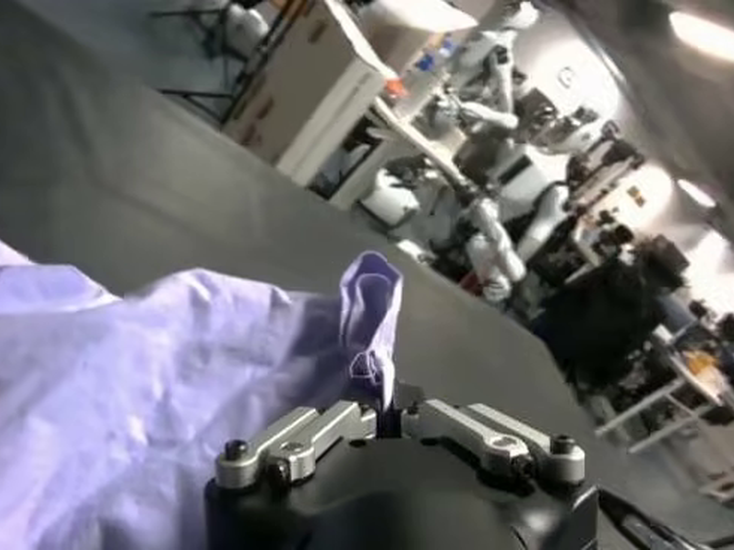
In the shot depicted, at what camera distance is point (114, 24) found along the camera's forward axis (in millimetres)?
2450

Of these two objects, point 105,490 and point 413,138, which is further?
point 413,138

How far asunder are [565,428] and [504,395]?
16.1cm

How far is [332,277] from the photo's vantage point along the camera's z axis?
21.17 inches

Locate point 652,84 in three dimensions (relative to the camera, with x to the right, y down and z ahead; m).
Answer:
(3.074, -2.048, 5.265)

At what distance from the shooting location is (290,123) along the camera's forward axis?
4.569 feet

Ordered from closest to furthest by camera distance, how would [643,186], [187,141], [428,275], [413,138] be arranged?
1. [187,141]
2. [428,275]
3. [413,138]
4. [643,186]

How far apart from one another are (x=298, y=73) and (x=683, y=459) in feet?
13.278

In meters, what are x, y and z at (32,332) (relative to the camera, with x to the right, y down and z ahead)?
(-0.160, 0.028, 0.232)

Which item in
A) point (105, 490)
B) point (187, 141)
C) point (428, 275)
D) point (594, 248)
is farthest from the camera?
point (594, 248)

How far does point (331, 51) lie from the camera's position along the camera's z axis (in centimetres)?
136.6

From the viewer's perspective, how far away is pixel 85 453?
21.8 cm

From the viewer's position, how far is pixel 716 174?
16.598ft

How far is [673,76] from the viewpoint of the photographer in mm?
5053

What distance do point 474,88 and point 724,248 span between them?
3.660 metres

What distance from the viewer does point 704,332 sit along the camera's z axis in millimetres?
2965

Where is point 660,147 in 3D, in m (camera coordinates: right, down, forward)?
(3.243, -1.412, 5.415)

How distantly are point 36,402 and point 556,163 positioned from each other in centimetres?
217.1

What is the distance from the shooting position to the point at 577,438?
2.456 feet

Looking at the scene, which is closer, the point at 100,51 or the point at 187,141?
the point at 187,141

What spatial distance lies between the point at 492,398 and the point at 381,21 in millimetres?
2488

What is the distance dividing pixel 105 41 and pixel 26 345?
256.3 cm
